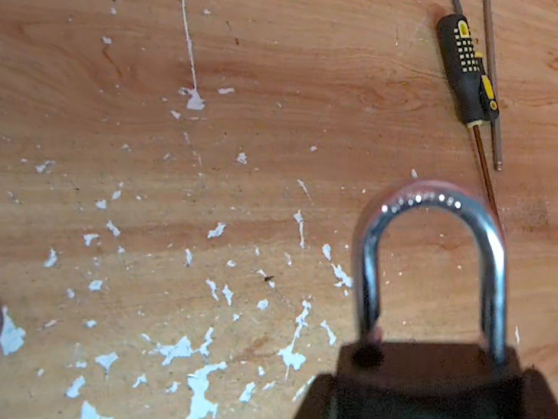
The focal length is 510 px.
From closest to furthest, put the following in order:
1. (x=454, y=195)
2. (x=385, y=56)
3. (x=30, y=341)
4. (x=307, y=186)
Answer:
(x=454, y=195) → (x=30, y=341) → (x=307, y=186) → (x=385, y=56)

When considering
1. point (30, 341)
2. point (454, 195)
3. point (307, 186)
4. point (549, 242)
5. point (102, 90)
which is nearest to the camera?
point (454, 195)

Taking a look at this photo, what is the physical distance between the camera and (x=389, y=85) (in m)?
0.403

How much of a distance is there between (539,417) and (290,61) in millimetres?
325

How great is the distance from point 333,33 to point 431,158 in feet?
0.406

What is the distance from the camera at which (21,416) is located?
0.980ft

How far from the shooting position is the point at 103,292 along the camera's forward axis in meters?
0.316

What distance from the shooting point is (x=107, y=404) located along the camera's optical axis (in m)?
0.310

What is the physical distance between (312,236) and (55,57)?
179 millimetres

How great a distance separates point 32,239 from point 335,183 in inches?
6.81

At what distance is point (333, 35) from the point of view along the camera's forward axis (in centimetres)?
39.2

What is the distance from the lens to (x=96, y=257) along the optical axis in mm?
317

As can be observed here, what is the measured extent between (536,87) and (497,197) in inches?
5.26

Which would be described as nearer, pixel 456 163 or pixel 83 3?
pixel 83 3

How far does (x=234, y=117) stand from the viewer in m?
0.354

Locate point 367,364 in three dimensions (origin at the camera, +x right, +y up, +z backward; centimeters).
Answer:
(1.6, -2.5, -9.5)

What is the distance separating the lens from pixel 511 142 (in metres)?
0.445

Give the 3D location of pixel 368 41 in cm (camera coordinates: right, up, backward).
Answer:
(7.1, 12.7, -40.4)

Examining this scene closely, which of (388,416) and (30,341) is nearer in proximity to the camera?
(388,416)

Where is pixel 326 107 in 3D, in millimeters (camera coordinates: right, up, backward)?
(36, 71, -380)

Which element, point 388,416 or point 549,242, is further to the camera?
point 549,242

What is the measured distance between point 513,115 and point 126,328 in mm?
350

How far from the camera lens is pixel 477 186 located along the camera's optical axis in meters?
0.420
